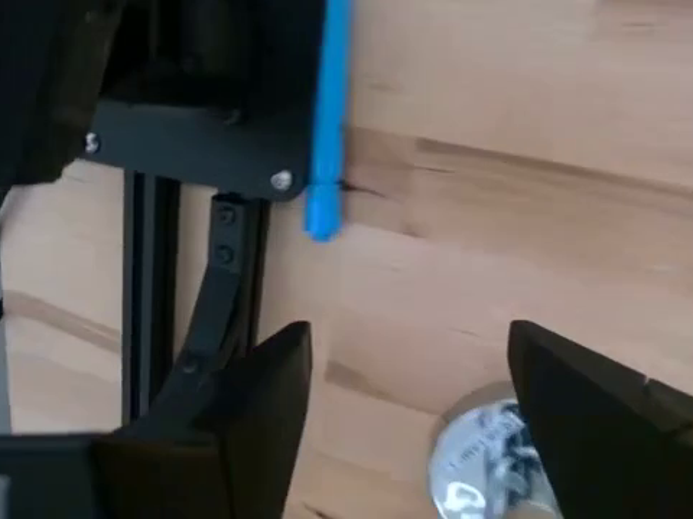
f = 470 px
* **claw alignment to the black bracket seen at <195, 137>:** left 4 inches / up 1 inch
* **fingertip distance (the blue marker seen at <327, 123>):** 5 inches
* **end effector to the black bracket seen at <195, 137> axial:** 5 inches
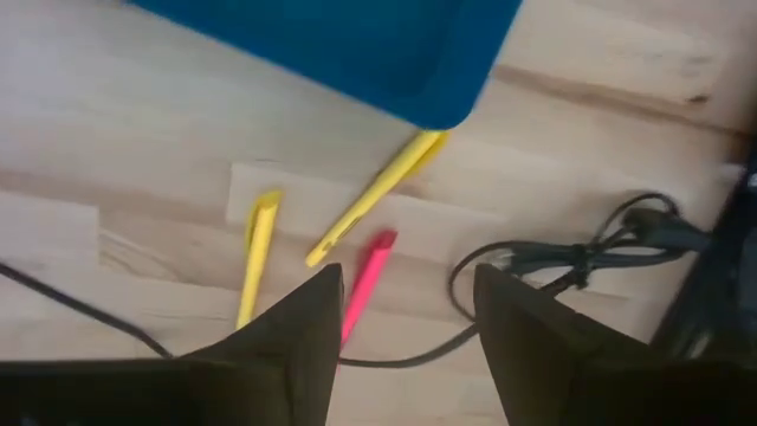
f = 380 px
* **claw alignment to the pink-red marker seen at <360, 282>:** left 1 inch / down 3 inches
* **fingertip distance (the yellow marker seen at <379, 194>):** 6 inches
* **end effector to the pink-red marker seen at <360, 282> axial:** 5 inches
